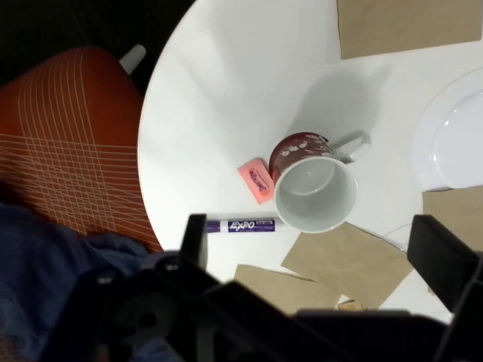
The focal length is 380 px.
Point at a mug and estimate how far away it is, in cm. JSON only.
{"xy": [316, 185], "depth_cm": 50.3}
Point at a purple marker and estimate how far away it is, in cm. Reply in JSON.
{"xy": [244, 225], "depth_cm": 51.7}
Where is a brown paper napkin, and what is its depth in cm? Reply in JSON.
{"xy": [385, 26], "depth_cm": 42.4}
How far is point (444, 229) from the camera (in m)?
0.140
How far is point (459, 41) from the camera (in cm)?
43.1
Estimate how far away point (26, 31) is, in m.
1.094
